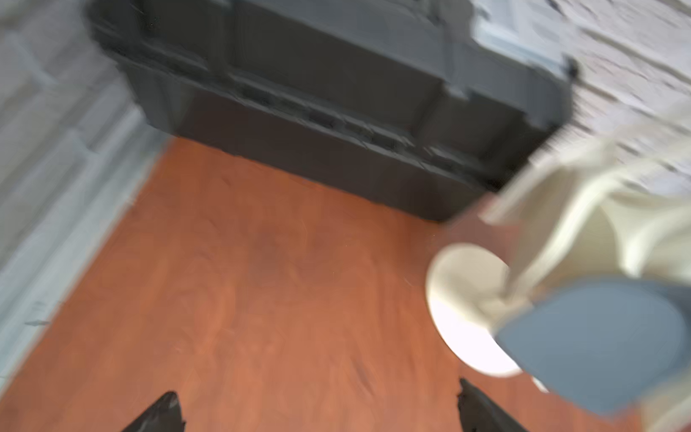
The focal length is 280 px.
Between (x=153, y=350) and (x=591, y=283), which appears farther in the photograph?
(x=153, y=350)

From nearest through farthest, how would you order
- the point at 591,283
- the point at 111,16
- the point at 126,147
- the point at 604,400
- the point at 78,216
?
1. the point at 591,283
2. the point at 604,400
3. the point at 111,16
4. the point at 78,216
5. the point at 126,147

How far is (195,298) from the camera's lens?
0.262m

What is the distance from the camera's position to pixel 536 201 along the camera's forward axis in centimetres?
23.2

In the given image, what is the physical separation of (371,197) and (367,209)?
0.57 inches

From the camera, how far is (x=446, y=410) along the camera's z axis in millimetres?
281

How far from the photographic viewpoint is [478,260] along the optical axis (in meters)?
0.373

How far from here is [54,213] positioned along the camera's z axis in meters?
0.242

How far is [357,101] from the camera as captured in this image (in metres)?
0.250

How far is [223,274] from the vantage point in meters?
0.280

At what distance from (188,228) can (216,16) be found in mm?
183

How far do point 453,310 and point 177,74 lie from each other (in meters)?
0.358

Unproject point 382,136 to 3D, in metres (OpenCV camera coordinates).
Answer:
(0.032, -0.066, 0.266)

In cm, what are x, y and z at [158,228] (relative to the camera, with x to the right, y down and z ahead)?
(-19.4, 1.3, 28.0)

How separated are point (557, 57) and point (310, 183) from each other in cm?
25.3

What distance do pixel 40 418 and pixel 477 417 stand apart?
0.306 meters

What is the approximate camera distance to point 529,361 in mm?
204

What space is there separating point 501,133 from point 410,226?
0.486ft

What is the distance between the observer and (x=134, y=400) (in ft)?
0.697

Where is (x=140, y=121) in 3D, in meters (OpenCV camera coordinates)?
(-0.236, -0.101, 0.317)

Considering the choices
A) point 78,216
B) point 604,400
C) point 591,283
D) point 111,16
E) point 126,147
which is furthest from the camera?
point 126,147

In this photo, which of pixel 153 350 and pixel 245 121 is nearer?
pixel 153 350

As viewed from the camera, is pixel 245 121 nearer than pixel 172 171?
Yes
